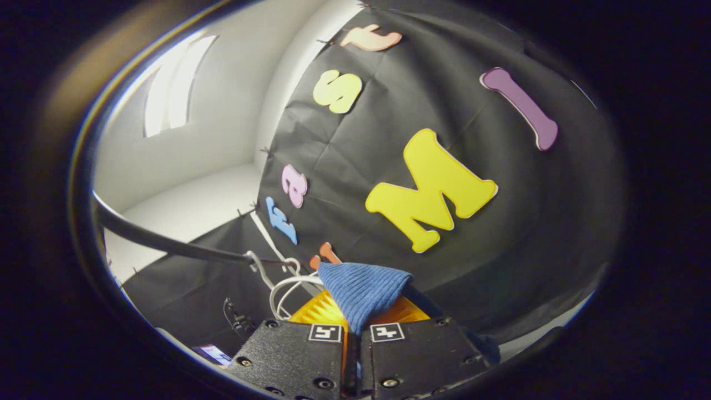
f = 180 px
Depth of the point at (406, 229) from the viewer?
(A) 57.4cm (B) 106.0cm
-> (A)
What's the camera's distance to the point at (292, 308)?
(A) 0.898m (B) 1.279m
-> (A)
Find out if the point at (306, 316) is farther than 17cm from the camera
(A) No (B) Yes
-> (A)
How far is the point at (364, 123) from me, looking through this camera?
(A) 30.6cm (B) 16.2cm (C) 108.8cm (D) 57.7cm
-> (D)
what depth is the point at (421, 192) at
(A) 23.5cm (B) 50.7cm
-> (B)
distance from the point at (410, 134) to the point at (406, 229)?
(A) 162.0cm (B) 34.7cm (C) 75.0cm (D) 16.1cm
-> (B)
